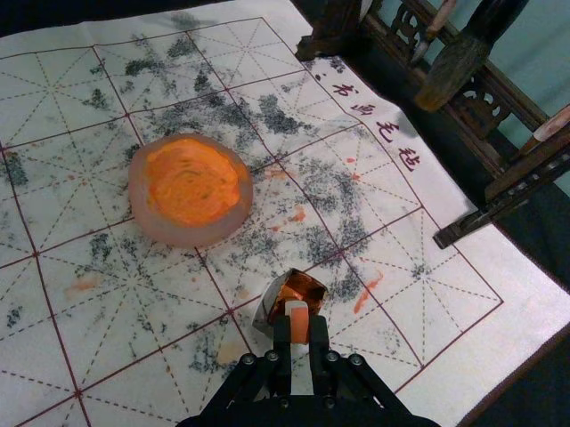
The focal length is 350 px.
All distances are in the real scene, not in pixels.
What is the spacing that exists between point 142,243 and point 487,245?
0.29 m

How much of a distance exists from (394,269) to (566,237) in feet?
0.61

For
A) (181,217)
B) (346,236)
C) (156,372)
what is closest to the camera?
(156,372)

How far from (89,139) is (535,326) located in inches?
15.40

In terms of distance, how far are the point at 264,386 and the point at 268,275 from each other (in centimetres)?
13.7

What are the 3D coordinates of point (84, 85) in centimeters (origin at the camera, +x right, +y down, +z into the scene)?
(-18.1, -11.7, 31.7)

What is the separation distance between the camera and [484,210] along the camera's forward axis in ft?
0.88

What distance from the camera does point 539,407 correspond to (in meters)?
0.24

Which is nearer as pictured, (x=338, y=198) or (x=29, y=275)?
(x=29, y=275)

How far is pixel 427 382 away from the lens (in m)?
0.24

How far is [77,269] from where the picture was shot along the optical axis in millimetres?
237

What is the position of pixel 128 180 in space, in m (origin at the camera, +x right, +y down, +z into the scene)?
(-0.118, -0.026, 0.266)

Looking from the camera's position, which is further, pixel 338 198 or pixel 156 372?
pixel 338 198

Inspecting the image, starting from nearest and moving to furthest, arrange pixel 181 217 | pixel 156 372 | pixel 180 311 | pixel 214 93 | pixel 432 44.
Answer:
pixel 156 372, pixel 180 311, pixel 181 217, pixel 432 44, pixel 214 93

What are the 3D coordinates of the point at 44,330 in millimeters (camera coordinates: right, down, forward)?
(-148, 73, 216)

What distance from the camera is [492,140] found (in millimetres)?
368

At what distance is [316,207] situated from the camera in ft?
0.95

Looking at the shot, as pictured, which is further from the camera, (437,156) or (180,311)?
(437,156)

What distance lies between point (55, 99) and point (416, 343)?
35.8 cm

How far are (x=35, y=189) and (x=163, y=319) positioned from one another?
0.14 m

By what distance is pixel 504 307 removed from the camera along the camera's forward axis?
0.28m

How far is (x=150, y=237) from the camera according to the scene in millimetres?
253

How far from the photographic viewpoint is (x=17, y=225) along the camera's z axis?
245mm
